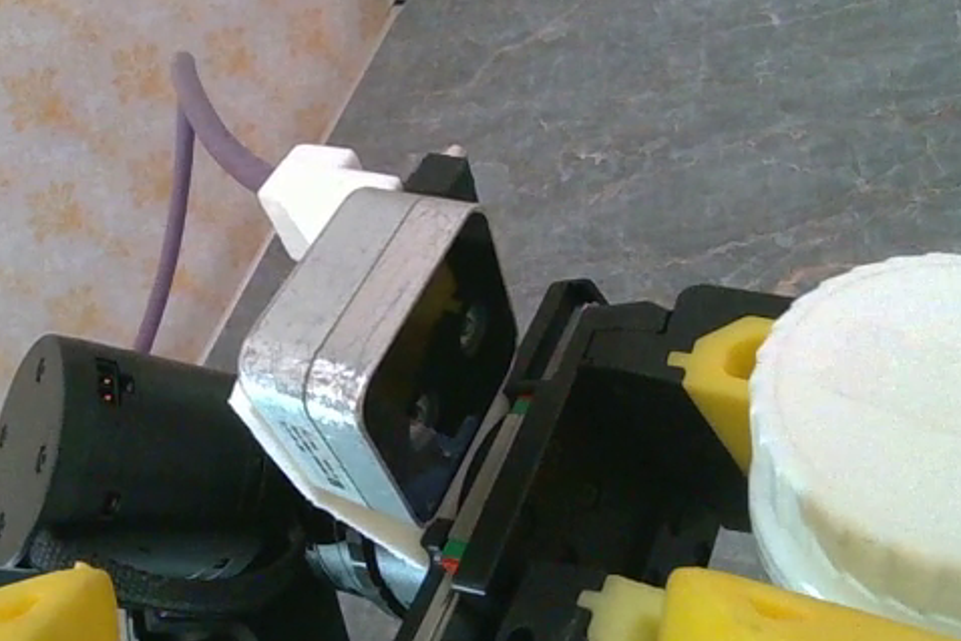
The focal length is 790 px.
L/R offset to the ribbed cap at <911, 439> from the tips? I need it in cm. In the left-right direction, the ribbed cap at <911, 439> is displaced from the claw by 6.1 cm to the right.
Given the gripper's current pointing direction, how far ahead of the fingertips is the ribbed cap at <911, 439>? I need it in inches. Ignoring sideways offset, the ribbed cap at <911, 439> is ahead of the fingertips along the gripper's axis by 0.3 in.
